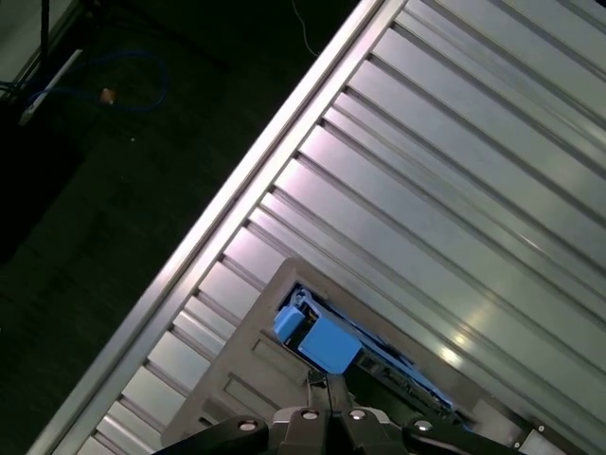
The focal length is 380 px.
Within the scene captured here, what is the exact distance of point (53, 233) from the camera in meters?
1.161

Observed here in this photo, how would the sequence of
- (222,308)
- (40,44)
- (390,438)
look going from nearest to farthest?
(390,438)
(222,308)
(40,44)

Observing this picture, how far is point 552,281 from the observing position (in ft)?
1.149

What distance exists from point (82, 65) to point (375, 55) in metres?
1.198

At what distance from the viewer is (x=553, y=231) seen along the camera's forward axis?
35.2cm

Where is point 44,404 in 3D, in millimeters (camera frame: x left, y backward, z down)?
(801, -1142, 531)

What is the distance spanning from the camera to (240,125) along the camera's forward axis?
1.184 m

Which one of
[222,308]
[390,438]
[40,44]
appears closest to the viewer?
[390,438]

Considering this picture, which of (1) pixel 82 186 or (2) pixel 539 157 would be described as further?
(1) pixel 82 186

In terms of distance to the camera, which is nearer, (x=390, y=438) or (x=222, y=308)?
(x=390, y=438)

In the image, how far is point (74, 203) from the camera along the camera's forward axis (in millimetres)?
1169

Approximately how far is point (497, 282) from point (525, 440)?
0.471 feet

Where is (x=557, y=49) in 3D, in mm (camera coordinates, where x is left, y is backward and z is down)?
(-243, -354, -175)

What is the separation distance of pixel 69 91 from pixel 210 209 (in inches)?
44.17

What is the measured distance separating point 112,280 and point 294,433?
1213 millimetres

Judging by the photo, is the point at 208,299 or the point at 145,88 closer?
the point at 208,299

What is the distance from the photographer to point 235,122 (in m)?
1.185

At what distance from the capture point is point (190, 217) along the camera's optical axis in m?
1.167

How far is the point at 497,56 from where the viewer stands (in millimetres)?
357

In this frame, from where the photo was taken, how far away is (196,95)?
3.920ft

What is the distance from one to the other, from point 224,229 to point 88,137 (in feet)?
3.531

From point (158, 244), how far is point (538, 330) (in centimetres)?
105.6

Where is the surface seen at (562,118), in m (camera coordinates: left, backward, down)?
(-0.249, -0.355, -0.110)
